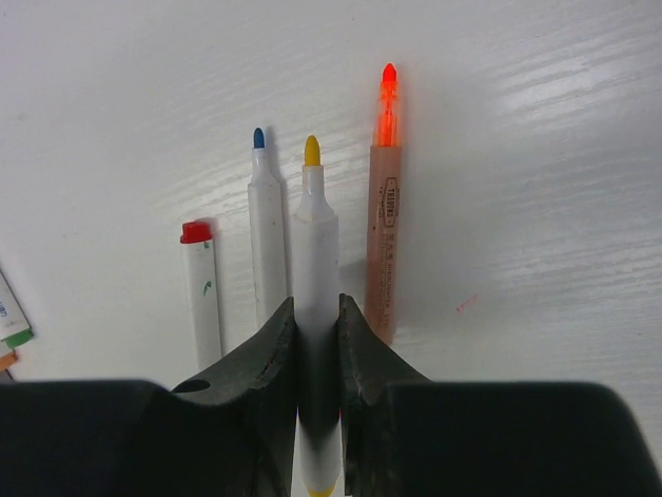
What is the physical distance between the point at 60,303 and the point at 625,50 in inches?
9.98

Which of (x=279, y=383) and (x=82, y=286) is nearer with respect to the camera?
(x=279, y=383)

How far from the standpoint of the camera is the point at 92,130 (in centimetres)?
17.5

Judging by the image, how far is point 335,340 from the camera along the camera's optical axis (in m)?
0.116

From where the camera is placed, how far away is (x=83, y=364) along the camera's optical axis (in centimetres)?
21.6

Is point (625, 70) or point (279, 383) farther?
point (625, 70)

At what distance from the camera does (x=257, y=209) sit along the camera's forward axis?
159 millimetres

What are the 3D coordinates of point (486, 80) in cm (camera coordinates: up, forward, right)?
(5.3, 13.2, 5.0)

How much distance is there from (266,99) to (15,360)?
20.3 centimetres

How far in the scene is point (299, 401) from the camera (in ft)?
0.384

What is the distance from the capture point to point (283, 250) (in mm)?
165

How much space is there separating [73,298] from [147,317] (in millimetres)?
42

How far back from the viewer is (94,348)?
21.1 centimetres

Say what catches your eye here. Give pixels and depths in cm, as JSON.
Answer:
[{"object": "uncapped yellow-tipped pen", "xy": [315, 239], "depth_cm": 11.0}]

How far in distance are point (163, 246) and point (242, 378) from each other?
4.78 inches

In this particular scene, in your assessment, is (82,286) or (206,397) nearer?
(206,397)

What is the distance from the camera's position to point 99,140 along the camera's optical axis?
0.577 ft

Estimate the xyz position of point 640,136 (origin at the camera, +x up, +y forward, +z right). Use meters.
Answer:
(0.034, 0.125, 0.094)
